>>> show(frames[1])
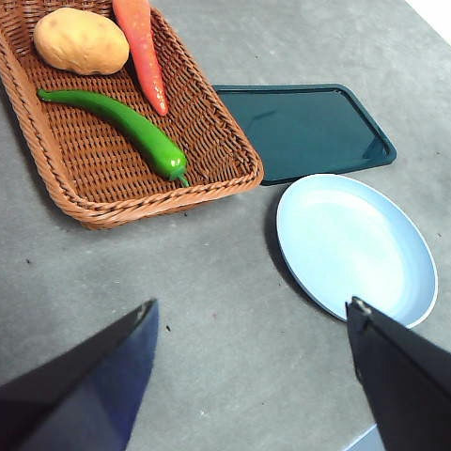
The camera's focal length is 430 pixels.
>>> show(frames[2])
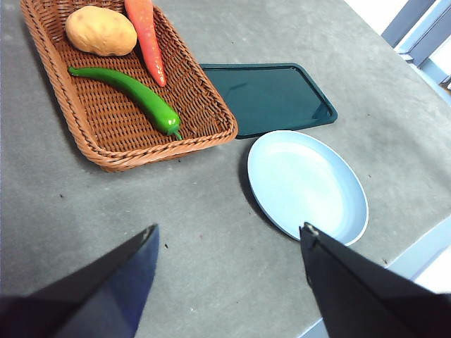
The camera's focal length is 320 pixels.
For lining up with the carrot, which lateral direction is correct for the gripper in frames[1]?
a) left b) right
a)
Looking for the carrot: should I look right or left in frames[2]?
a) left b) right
a)
